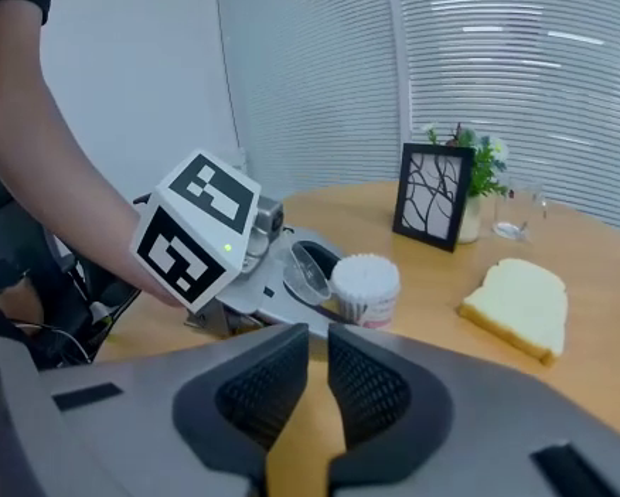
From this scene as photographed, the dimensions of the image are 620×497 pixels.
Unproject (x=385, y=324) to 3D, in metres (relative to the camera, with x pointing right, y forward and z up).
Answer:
(0.062, 0.170, -0.065)

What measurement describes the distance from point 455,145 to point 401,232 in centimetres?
17.4

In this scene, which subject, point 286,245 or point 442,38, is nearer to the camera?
point 286,245

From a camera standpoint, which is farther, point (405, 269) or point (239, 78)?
point (239, 78)

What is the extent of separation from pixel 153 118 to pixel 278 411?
5.183ft

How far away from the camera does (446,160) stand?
0.862ft

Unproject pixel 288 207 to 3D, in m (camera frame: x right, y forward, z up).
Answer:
(-0.055, 0.523, 0.102)

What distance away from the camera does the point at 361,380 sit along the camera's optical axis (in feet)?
0.277

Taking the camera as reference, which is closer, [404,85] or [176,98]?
[404,85]

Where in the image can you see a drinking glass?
[513, 214]

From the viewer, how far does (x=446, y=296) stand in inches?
8.96

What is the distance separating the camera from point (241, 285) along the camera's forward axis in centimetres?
14.4

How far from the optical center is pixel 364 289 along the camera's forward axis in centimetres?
16.0

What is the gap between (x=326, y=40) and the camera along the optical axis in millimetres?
659

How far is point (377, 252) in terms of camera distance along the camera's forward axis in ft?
1.060

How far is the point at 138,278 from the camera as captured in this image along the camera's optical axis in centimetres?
16.0

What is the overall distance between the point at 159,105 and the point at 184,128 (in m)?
0.218

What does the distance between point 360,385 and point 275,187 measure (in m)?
1.268
